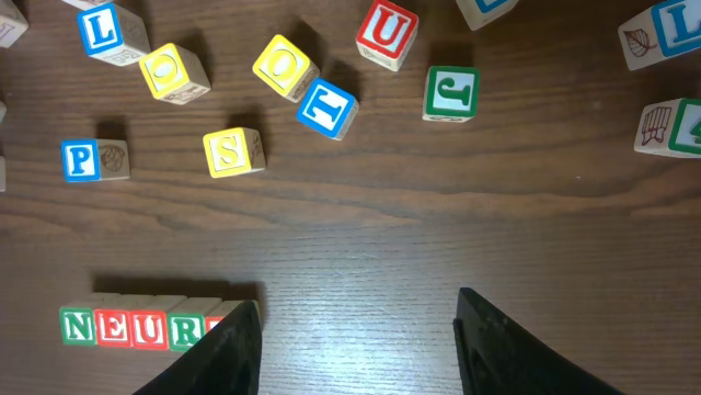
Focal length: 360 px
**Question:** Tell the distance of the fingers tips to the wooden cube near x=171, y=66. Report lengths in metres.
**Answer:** approx. 0.224 metres

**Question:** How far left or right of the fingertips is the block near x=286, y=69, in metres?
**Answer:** left: 0.040 metres

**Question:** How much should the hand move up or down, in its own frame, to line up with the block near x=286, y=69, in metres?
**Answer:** up: 0.050 metres

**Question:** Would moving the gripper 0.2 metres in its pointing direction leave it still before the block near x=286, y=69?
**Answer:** no

